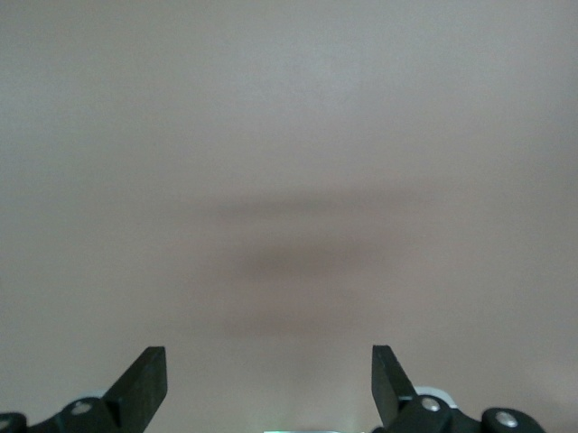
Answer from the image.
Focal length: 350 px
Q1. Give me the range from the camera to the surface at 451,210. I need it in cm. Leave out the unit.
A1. 53.5

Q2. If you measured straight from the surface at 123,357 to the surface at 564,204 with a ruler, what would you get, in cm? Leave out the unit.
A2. 78.5

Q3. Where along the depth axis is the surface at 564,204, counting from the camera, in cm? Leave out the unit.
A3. 52.2

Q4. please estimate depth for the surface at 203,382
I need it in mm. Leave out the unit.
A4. 650

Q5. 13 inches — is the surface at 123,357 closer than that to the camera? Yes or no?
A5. no

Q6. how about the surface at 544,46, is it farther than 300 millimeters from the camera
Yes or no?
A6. yes

